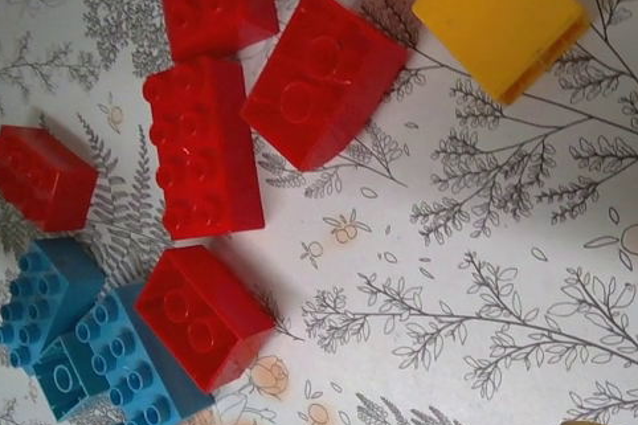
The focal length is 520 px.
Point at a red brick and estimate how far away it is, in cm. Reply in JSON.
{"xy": [204, 315], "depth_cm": 19.2}
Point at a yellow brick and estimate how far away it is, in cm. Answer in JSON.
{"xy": [499, 12], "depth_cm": 13.8}
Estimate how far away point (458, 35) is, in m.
0.14
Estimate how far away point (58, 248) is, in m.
0.24
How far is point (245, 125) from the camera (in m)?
0.20
